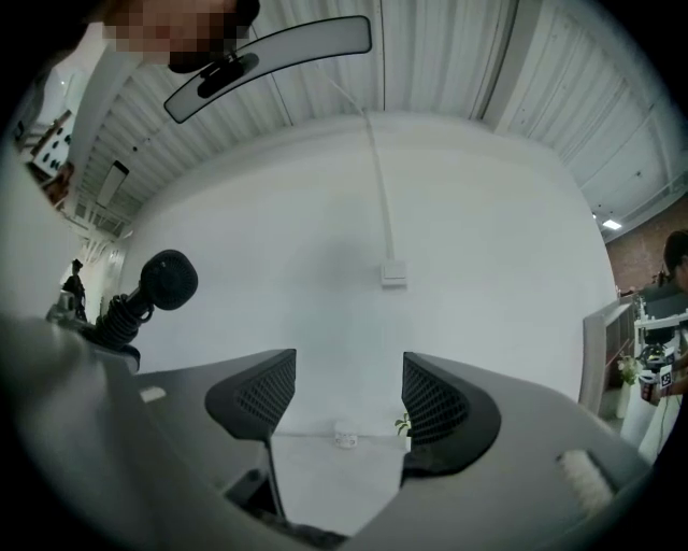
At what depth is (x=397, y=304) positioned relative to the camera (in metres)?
0.546

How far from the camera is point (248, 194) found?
794 mm

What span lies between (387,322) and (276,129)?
1.577 meters

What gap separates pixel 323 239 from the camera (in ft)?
2.127

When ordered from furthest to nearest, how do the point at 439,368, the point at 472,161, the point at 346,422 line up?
the point at 472,161 > the point at 346,422 > the point at 439,368

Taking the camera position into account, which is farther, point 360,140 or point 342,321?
point 360,140

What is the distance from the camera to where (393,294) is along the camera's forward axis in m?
0.556

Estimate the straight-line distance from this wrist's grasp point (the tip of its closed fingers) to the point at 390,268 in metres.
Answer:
0.484

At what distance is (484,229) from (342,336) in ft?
2.433

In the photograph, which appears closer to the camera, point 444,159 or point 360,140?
point 444,159

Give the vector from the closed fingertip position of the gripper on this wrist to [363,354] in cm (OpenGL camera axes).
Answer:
(6.3, -22.0, -40.6)

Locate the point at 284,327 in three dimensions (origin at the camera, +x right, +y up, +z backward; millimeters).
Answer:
(-238, -203, -571)

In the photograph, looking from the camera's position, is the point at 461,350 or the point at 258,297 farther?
the point at 258,297

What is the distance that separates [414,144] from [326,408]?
1338 mm

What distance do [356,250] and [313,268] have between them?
0.594ft

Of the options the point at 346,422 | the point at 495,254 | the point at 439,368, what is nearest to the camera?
the point at 439,368

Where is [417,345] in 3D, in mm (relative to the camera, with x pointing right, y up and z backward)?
(238, -245, -498)

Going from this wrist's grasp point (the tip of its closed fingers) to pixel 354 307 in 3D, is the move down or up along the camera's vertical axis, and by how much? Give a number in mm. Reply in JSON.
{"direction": "down", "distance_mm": 65}

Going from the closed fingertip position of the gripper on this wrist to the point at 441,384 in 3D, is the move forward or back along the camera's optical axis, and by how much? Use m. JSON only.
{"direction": "back", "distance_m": 0.051}

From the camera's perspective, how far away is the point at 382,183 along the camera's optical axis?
693 mm

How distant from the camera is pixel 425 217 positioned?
0.620 metres

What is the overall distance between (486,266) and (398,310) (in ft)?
1.354

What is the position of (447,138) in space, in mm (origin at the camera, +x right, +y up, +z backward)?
(639, 864, -752)

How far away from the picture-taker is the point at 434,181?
2.185 ft

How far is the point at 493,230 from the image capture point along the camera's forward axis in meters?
0.565

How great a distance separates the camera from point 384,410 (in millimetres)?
449

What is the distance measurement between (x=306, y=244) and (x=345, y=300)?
28.1cm
